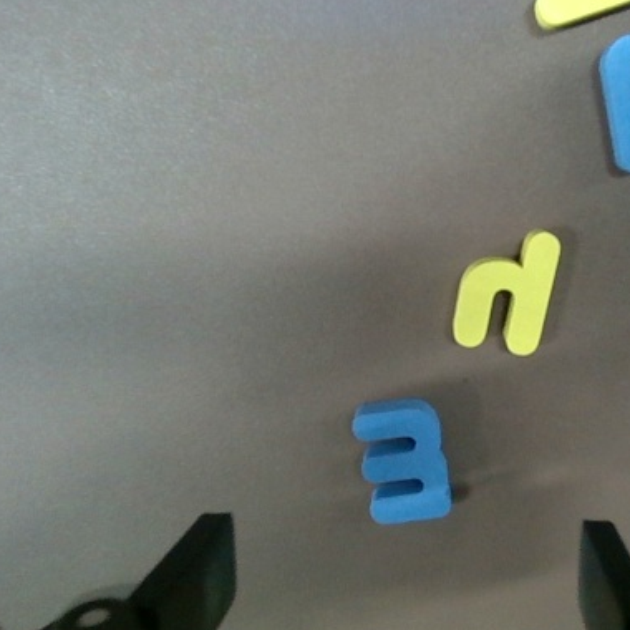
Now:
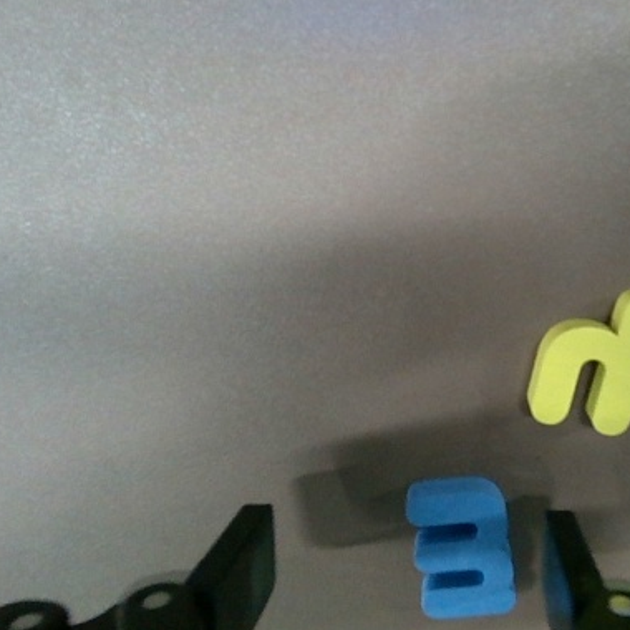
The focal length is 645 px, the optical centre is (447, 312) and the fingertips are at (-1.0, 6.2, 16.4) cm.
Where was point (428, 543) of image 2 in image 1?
[374, 456]
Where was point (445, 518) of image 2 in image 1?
[387, 433]
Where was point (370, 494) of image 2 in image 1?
[323, 416]
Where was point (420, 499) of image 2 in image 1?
[366, 419]
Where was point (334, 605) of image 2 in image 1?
[297, 519]
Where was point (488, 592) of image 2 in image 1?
[428, 498]
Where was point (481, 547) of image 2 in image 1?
[420, 458]
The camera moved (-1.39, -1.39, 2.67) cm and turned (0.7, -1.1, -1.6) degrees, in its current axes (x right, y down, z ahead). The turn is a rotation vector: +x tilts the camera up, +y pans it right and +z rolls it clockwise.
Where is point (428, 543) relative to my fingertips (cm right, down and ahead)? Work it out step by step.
Match in image 1: (374, 456)
Lens distortion: small
Without the rotation = (374, 456) rotated by (-0.7, 1.1, 1.6) degrees = (382, 462)
Shift in y = 462 − 543 = -81 px
Pixels from centre = 462 − 312 = 150 px
Depth = (focal length × move down − pixels from centre × move ahead) ÷ shift = (645 × (-1.39) − 150 × 2.67) ÷ (-81) = (-896.55 − 400.5) ÷ (-81) = -1297.05 ÷ (-81) = 16.0 cm
Right of the camera = (x − centre x) × depth ÷ focal length = (428 − 447) × 16.0 ÷ 645 = -0.5 cm
Down from the camera = (y − centre y) × depth ÷ focal length = (543 − 312) × 16.0 ÷ 645 = 5.7 cm
Offset = (right, down, depth) − fingertips = (-0.5, 5.7, 16.0) − (-1.0, 6.2, 16.4) = (0.5, -0.5, -0.4) cm
Between the fingers? yes
